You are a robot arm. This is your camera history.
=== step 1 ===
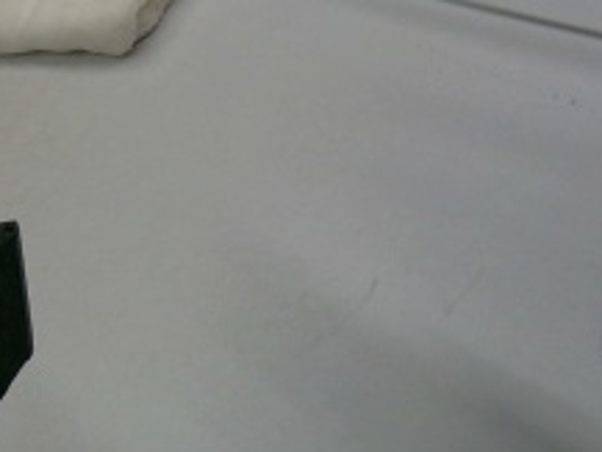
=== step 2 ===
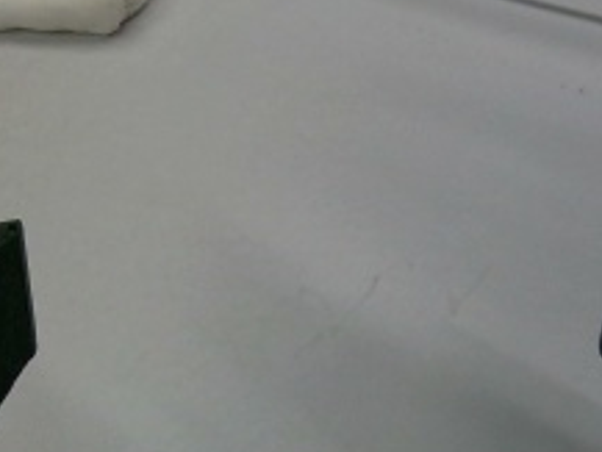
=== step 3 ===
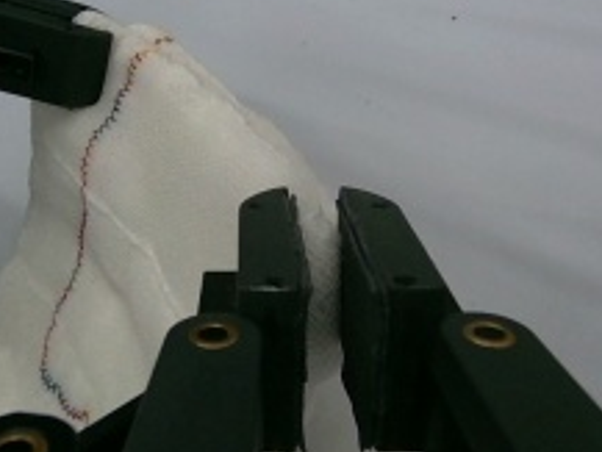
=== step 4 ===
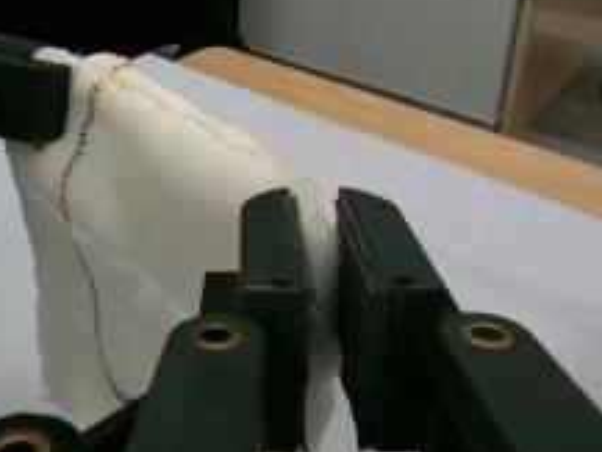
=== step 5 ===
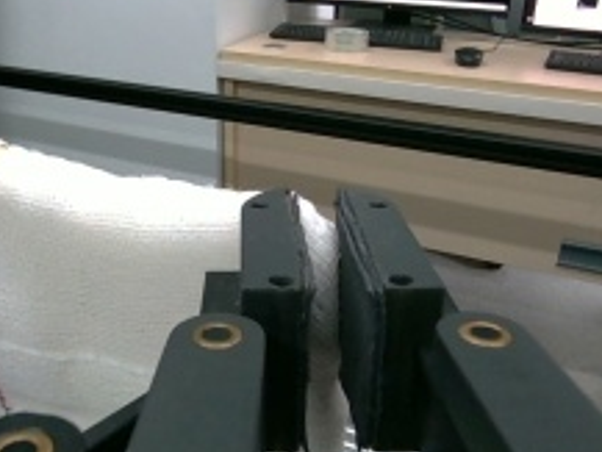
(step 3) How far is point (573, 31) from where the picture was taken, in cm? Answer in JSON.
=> {"value_cm": 27.9}
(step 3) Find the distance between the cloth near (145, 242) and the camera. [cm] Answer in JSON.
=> {"value_cm": 15.6}
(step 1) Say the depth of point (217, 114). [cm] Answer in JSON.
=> {"value_cm": 19.8}
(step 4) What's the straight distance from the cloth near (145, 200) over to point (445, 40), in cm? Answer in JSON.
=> {"value_cm": 153.8}
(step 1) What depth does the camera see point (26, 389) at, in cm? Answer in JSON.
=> {"value_cm": 15.2}
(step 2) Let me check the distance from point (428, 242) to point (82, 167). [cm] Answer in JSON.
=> {"value_cm": 10.5}
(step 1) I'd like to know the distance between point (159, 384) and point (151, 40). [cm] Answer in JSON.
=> {"value_cm": 14.1}
